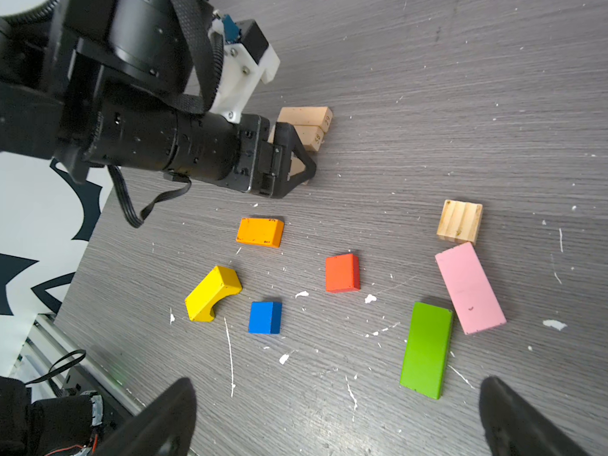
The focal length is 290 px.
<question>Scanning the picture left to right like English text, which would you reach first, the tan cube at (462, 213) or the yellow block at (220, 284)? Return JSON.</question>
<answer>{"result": "the yellow block"}</answer>
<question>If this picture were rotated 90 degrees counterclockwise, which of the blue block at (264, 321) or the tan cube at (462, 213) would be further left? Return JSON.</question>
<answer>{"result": "the tan cube"}</answer>
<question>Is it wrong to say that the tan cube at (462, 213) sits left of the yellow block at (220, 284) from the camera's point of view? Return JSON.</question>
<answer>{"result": "yes"}</answer>
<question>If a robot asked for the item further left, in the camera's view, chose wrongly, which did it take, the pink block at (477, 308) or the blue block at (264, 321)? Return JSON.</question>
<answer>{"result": "the pink block"}</answer>
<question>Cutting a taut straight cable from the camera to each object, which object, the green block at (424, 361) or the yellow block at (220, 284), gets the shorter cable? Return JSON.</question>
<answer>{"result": "the green block"}</answer>
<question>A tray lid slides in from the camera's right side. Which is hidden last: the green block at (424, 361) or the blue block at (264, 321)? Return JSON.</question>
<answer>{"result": "the blue block"}</answer>
